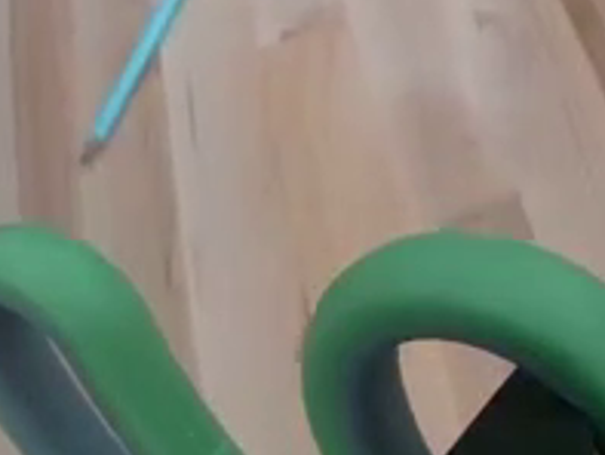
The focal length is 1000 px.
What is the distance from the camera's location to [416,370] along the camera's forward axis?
34.9 centimetres

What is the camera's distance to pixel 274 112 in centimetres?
43.8

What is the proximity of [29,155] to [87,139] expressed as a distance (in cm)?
3.0

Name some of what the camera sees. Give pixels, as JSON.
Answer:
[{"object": "green-handled scissors", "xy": [317, 404]}]

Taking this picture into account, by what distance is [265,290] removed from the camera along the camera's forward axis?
0.40 m

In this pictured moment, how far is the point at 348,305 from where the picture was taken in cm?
9.9

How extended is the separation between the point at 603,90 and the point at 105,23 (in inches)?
10.04

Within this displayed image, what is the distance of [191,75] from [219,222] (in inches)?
3.30

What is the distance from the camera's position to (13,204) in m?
0.48

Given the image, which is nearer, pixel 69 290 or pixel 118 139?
pixel 69 290

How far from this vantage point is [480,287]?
0.09 m

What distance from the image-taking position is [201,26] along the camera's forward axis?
484 mm

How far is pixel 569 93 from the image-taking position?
1.230 feet

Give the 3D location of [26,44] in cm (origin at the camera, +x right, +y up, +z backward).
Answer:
(-13.0, 9.0, -53.2)

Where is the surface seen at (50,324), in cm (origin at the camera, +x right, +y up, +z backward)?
(-2.7, -1.1, -12.0)
